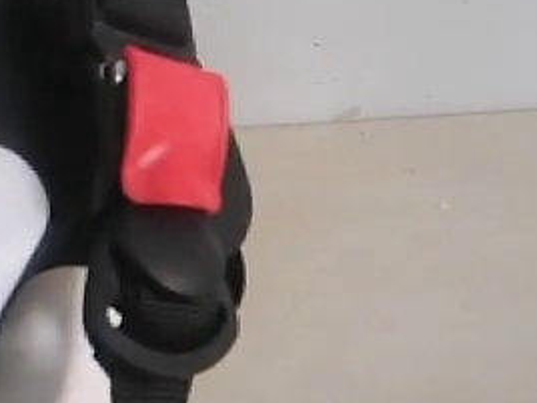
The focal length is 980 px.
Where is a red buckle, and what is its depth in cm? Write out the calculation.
Position in the image: (181, 111)
Endpoints: (173, 206), (178, 62)
Span in pixels = sqrt((178 - 173)^2 + (206 - 62)^2) = 144 px
True span: about 2.4 cm
Depth = focal length * true span / span in pixels = 980 * 2.4 / 144 = 16.3 cm
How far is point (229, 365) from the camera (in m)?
0.58
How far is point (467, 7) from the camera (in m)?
0.63
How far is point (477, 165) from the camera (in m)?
0.65
